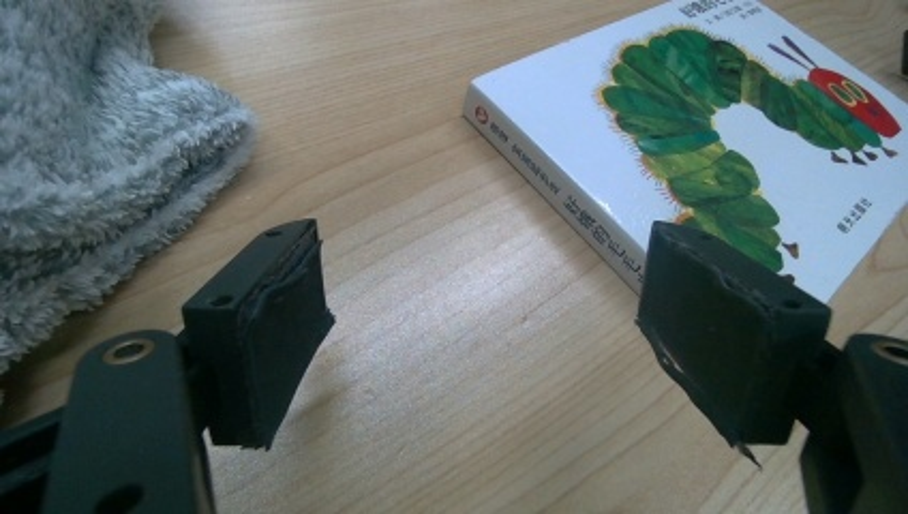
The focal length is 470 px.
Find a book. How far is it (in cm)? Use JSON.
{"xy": [688, 118], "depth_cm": 17.2}
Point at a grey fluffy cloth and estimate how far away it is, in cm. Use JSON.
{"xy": [127, 135], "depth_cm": 12.0}
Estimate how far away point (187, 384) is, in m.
0.068
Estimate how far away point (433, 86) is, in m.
0.181
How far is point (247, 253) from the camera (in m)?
0.086
